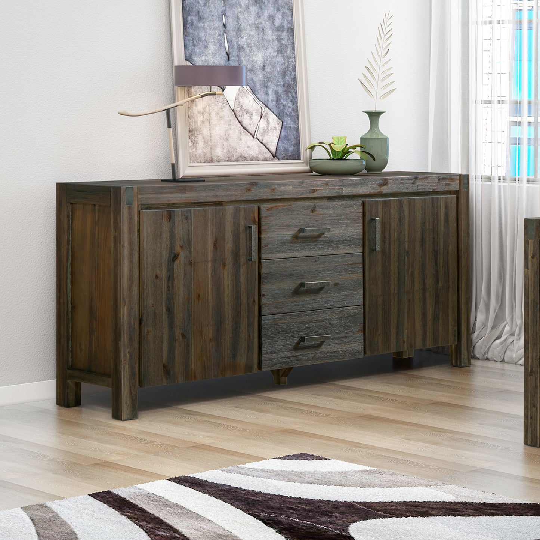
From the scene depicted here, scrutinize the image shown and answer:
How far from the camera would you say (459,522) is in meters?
3.67

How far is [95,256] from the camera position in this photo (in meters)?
5.65

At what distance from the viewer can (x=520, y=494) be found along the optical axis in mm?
4042

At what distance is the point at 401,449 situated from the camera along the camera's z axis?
480 centimetres

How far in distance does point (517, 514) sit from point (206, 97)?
3179 millimetres

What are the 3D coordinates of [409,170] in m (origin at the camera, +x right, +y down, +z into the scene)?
(0.72, -0.51, 7.83)

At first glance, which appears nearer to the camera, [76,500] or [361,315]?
[76,500]

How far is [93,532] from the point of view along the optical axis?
3.59 meters

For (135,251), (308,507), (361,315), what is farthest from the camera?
(361,315)

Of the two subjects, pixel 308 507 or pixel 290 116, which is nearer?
pixel 308 507

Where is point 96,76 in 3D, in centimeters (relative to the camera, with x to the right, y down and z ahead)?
(-70, -78, 612)

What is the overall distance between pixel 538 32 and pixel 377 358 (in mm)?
1739

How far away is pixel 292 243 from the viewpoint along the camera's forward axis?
6.04 m

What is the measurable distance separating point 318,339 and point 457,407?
732 mm

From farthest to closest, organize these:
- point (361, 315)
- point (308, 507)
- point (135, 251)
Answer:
point (361, 315)
point (135, 251)
point (308, 507)

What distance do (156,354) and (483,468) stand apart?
1.53 m

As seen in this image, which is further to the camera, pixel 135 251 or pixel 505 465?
pixel 135 251

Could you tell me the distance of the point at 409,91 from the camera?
7748 millimetres

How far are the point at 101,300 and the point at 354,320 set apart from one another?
1240 mm

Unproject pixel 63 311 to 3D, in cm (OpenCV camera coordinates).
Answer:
(-80, 16, 587)

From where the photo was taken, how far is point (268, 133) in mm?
6813

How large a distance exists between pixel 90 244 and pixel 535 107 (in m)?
2.35

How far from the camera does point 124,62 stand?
245 inches
